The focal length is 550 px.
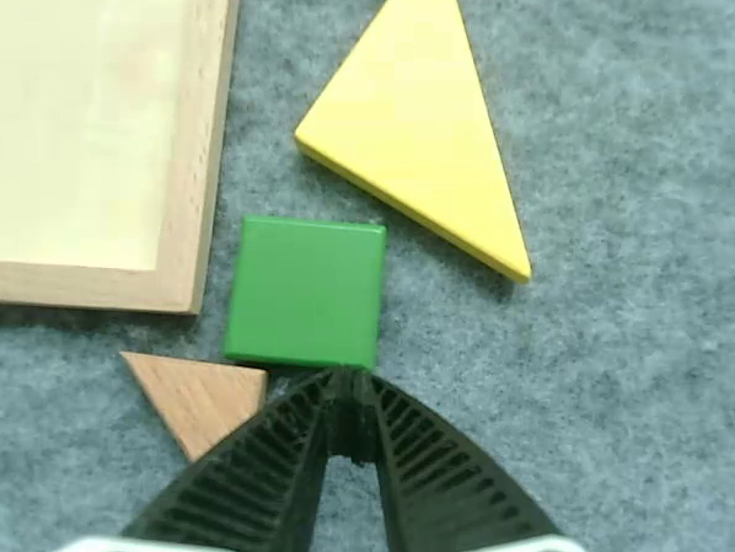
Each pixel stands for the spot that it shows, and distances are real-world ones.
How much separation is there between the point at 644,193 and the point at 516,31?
0.186 feet

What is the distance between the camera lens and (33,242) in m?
0.144

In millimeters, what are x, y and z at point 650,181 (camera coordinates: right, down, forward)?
(75, -25, 145)

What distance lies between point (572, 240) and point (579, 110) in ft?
0.119

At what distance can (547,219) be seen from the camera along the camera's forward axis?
144mm

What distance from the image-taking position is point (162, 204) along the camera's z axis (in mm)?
145

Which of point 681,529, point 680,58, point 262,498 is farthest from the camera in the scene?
point 680,58

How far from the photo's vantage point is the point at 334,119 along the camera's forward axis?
140 millimetres

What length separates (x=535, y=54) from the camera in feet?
0.498

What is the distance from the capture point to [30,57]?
0.153m

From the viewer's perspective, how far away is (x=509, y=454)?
0.441 feet

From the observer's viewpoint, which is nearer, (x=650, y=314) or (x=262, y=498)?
(x=262, y=498)

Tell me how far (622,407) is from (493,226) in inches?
2.17

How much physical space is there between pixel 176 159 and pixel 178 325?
41 mm

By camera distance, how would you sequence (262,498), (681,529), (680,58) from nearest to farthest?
1. (262,498)
2. (681,529)
3. (680,58)

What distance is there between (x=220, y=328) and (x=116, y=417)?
3.2 cm

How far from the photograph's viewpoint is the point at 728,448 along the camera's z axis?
13.3cm

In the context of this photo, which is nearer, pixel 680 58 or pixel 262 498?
pixel 262 498

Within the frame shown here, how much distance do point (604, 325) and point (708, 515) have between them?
51mm

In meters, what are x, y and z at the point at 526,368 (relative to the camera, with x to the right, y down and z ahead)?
(0.040, 0.023, 0.138)

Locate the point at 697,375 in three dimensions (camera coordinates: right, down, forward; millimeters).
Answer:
(82, 25, 136)

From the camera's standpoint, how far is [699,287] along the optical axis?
5.50 inches

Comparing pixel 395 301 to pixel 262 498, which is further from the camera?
pixel 395 301
